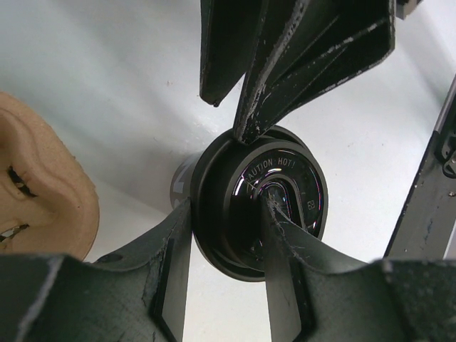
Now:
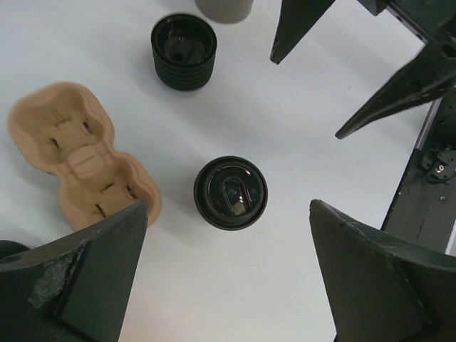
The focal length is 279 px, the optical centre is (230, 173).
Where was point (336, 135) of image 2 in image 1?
moved
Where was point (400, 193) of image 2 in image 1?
[416, 186]
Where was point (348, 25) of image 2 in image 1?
out of view
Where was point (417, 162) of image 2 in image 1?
[436, 148]
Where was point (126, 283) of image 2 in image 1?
on the gripper
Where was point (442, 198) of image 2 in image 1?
[451, 194]
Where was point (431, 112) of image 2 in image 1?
[453, 86]
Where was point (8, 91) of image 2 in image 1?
out of view
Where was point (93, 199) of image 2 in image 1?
out of view
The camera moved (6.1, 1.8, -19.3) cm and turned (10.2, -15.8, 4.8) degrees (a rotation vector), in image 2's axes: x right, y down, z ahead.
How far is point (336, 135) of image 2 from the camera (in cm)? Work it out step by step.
Same point in image 1: it moved, so can't triangulate
Depth by eye ≈ 22.9 cm
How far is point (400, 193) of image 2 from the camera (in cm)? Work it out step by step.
Same point in image 1: (416, 186)
Lens distortion: small
With the camera's turn undone = (416, 186) rotated by (-10.2, 15.8, -4.8) degrees = (567, 223)
Shift in x = 567 − 400 = 167 px
Pixels from centre = 567 − 230 = 337 px
Depth = (focal length × move right − pixels from centre × move ahead) / shift = (279 × 6.1 − 337 × (-19.3)) / 167 = (1701.9 − (-6504.1)) / 167 = 8206 / 167 = 49.1 cm
